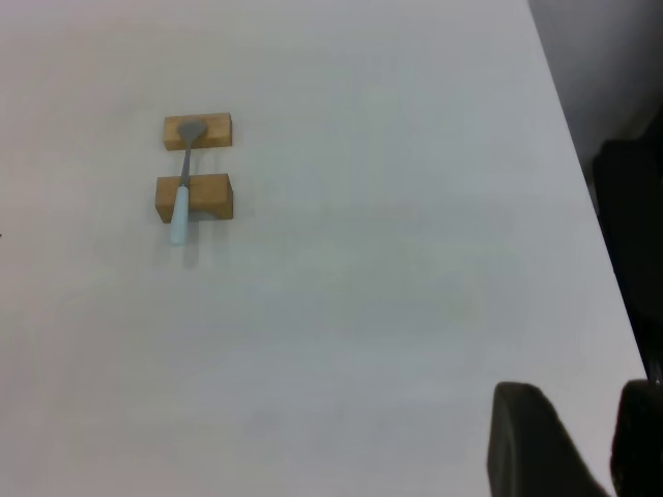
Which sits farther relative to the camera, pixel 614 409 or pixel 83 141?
pixel 83 141

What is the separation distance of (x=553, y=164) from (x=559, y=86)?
458 millimetres

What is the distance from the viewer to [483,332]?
1.647ft

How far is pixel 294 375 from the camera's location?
1.597 feet

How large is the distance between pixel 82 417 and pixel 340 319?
20.8cm

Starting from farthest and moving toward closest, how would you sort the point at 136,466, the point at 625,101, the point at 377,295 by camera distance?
1. the point at 625,101
2. the point at 377,295
3. the point at 136,466

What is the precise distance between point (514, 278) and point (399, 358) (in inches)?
4.81

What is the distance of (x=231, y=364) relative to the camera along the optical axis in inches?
19.35

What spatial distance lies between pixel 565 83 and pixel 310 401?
0.729 m

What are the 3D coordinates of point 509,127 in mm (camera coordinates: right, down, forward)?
(175, -121, 607)

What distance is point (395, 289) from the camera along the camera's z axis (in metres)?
0.522

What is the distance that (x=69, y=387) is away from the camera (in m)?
0.485

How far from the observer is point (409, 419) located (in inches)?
18.45

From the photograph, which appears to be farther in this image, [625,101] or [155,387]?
[625,101]

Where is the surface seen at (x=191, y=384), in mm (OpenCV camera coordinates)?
(-104, 100, 484)

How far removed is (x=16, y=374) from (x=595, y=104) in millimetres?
899

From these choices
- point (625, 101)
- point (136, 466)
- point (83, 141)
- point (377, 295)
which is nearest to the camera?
point (136, 466)

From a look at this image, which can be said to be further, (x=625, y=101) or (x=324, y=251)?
(x=625, y=101)

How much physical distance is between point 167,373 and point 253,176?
19.7 centimetres

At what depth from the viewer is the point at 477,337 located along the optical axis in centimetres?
50.1

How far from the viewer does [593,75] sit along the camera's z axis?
955 millimetres

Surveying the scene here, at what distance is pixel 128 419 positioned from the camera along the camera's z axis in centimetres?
47.2

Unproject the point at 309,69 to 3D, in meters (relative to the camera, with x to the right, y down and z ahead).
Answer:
(-0.018, -0.190, 0.649)
